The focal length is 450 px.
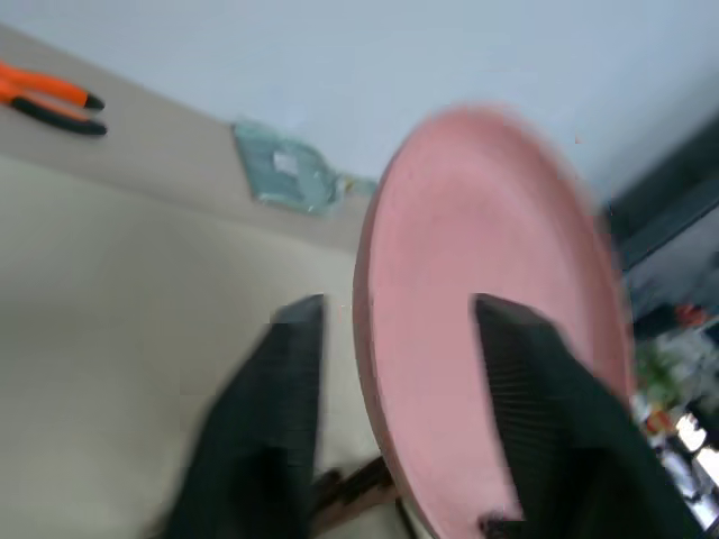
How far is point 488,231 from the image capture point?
236 mm

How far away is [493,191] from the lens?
24.0cm

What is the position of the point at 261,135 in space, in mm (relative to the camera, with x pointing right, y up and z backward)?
(-132, 183, -593)

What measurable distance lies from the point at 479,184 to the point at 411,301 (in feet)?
0.287

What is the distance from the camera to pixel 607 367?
0.269 m

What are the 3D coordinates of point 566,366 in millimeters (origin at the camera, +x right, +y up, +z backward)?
(34, -16, -73)

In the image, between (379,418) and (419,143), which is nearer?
(379,418)

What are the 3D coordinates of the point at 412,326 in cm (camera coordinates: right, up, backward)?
(2.1, -2.2, -17.7)

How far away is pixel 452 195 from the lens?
217mm

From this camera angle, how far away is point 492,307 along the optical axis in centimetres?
9.8

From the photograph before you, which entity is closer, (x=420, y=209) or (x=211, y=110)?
(x=420, y=209)

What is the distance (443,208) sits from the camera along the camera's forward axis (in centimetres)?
21.1

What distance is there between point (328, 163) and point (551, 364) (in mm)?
645

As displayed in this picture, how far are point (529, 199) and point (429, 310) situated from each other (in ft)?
0.366

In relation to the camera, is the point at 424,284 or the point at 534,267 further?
the point at 534,267

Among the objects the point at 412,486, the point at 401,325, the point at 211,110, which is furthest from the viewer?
the point at 211,110

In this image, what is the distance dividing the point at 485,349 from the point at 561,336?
21mm

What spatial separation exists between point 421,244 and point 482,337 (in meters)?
0.092

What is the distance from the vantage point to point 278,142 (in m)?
0.602

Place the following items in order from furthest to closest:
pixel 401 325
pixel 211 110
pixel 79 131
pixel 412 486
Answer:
pixel 211 110
pixel 79 131
pixel 401 325
pixel 412 486

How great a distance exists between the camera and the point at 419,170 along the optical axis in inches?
7.55

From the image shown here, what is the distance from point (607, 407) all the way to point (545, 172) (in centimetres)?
21.1

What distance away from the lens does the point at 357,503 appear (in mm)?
249
